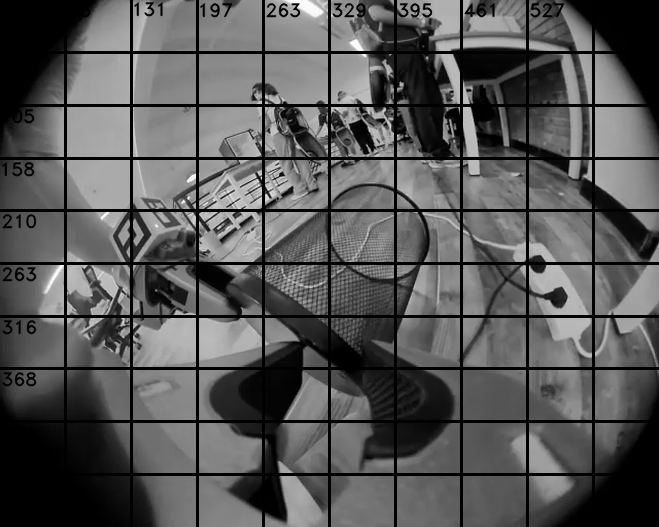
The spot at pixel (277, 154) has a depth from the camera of 1.73 meters.
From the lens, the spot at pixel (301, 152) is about 1.70 meters away.
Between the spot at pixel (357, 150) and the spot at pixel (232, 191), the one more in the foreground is the spot at pixel (232, 191).
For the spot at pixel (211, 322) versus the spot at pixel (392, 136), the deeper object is the spot at pixel (392, 136).
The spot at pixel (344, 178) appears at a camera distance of 1.85 meters.
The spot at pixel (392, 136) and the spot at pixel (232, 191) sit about 4.51 meters from each other.
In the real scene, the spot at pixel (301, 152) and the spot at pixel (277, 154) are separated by 0.33 meters, point to point.
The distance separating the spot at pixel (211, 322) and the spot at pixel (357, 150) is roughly 4.09 meters.
